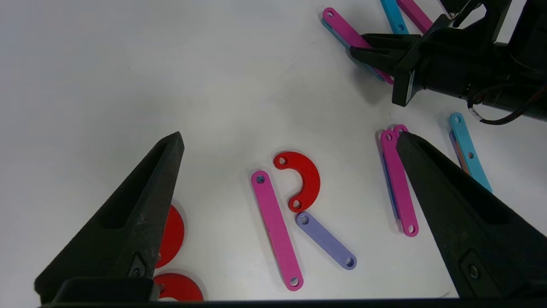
1. Depth estimate for the point at (427,180), please.
0.101 meters
2. What is the depth value of the point at (393,25)?
0.375 meters
3. nearer the camera? the point at (351,24) or the point at (43,214)
The point at (43,214)
